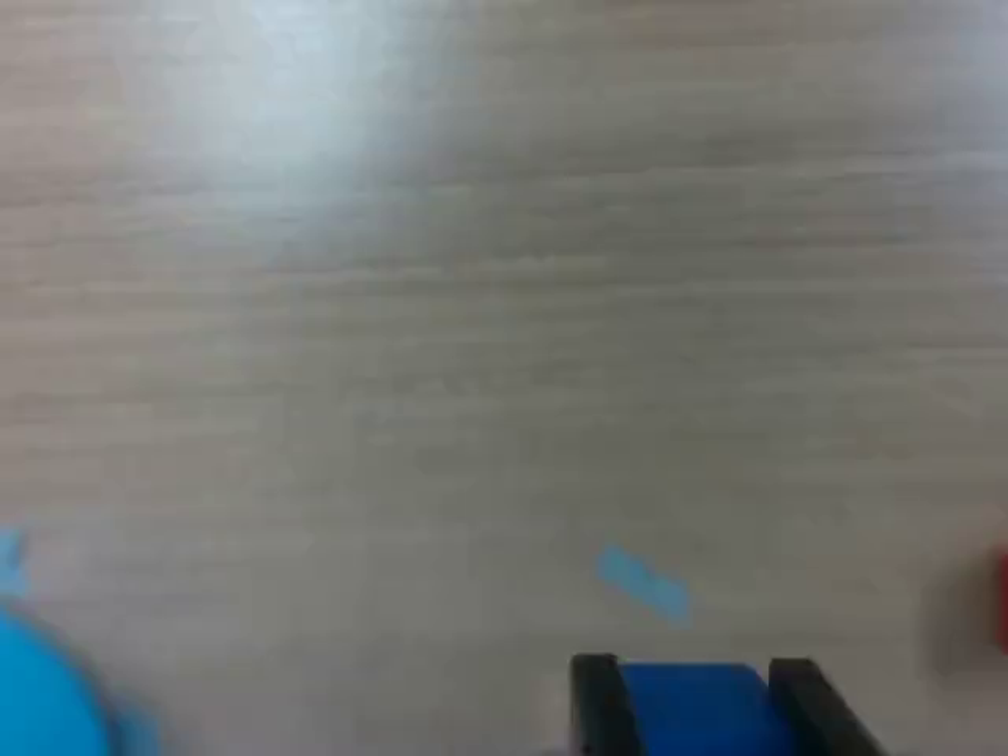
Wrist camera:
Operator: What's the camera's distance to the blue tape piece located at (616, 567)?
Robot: About 0.221 metres.
